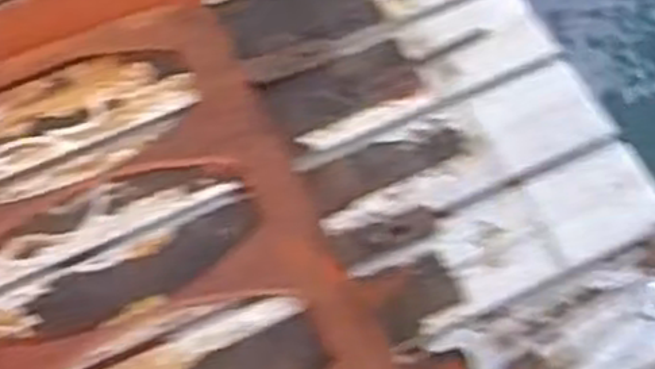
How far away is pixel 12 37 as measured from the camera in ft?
3.125

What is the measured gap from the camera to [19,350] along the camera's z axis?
81.0cm

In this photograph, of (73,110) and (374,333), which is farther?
(73,110)

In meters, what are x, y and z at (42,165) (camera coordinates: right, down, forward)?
(-0.259, -0.017, 0.898)

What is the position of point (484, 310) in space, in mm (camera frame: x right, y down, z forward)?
(130, 104, 820)

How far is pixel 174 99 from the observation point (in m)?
0.919

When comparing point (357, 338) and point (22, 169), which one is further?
point (22, 169)

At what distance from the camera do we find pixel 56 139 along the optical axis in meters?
0.909

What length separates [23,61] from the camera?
94.3 centimetres

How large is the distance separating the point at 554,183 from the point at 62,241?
437 millimetres

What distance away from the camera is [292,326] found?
0.827 m

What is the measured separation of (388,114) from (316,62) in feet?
0.274

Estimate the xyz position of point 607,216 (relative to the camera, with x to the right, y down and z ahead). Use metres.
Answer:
(0.241, 0.028, 0.858)

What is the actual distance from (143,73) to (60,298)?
0.229 meters

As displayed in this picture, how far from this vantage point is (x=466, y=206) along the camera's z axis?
0.891 metres

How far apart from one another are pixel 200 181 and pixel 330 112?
0.144 metres

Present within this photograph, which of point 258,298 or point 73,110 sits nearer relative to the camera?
point 258,298

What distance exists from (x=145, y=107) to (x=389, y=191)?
0.788 feet

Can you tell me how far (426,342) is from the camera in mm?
802

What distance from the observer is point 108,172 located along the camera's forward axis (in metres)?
0.894

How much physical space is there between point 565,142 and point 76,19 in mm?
477
